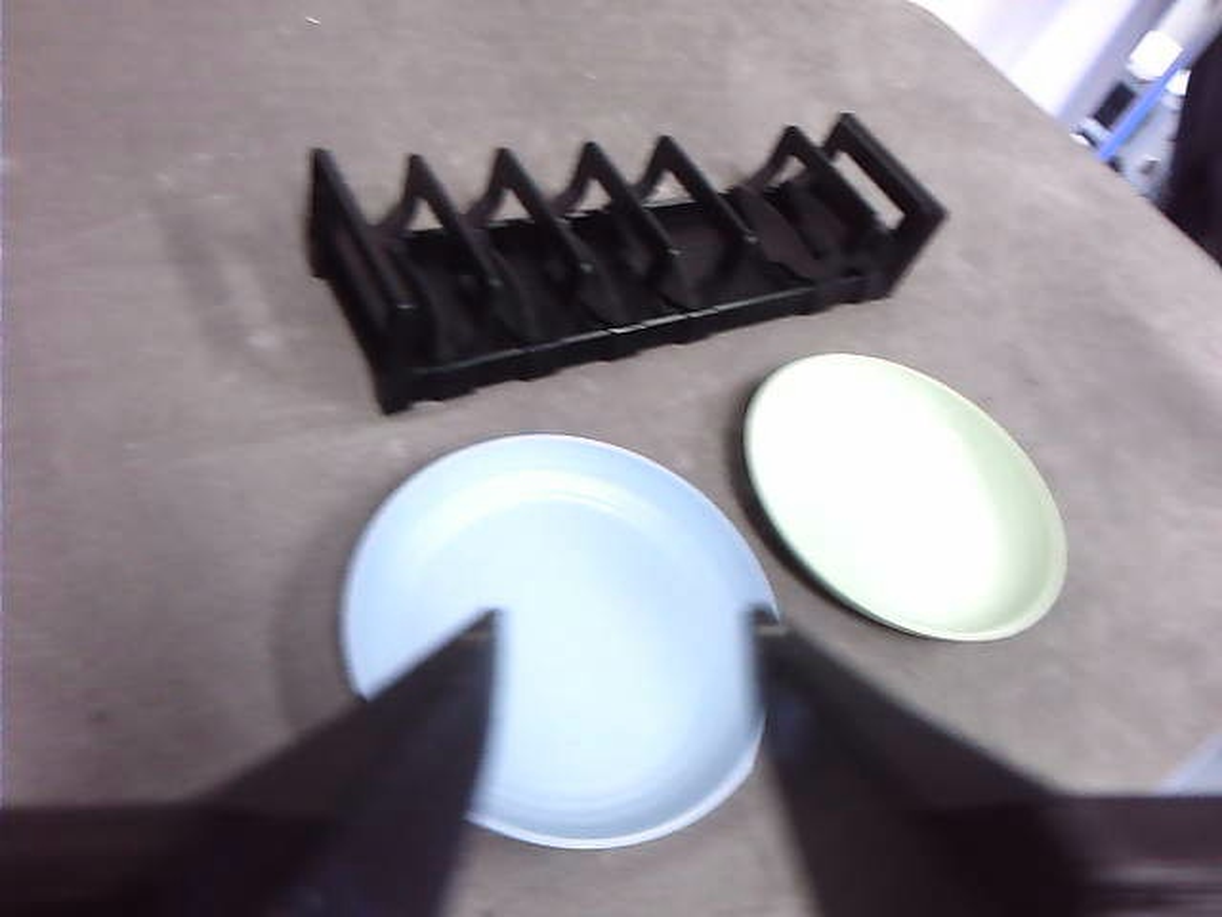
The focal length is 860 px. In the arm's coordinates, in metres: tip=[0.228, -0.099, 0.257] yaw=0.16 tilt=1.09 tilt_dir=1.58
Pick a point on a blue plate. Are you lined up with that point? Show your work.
Blue plate: pixel (552, 629)
Spot straight below the gripper: below the image
Offset right in the image ~ 0.032 m
Offset up in the image ~ 0.139 m
Image right, in the arm's axes = (cos(yaw), sin(yaw)) = (cos(0.16), sin(0.16)) = (0.987, 0.159)
Image up, in the arm's axes = (-sin(yaw), cos(yaw)) = (-0.159, 0.987)
Move = offset right * image right + offset up * image up = 0.032 * (0.987, 0.159) + 0.139 * (-0.159, 0.987) = (0.009, 0.142) m
New position = tip + move = (0.228, -0.099) + (0.009, 0.142) = (0.237, 0.043) m
Length of the move = sqrt(0.009**2 + 0.142**2) = 0.142 m
Lined up (within 0.02 m)? 0.142 >= 0.02, so no
